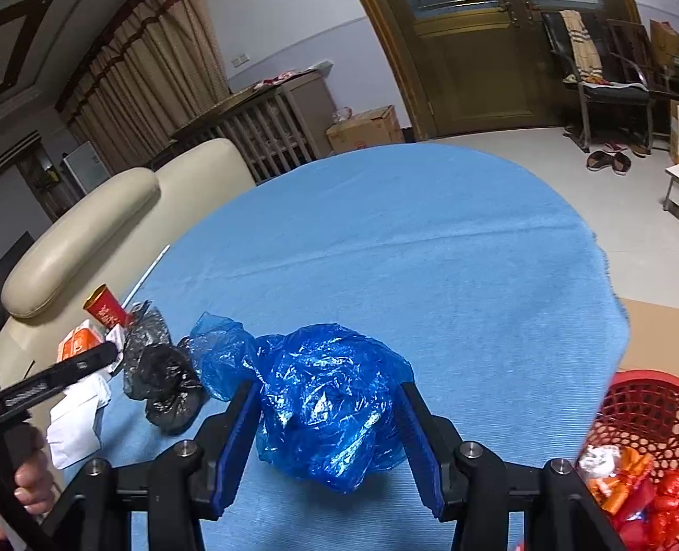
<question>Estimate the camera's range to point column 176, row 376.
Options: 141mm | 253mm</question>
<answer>253mm</answer>
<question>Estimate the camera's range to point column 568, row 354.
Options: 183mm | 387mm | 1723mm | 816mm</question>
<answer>183mm</answer>
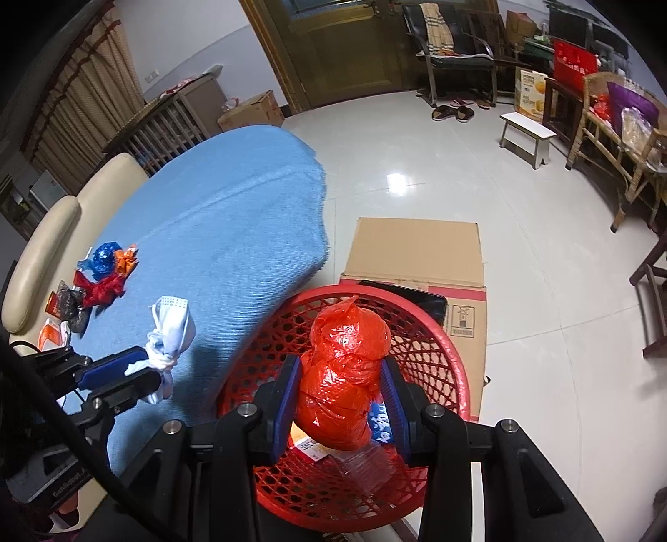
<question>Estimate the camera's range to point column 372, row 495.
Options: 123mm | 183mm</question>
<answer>183mm</answer>
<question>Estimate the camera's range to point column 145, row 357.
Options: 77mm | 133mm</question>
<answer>133mm</answer>
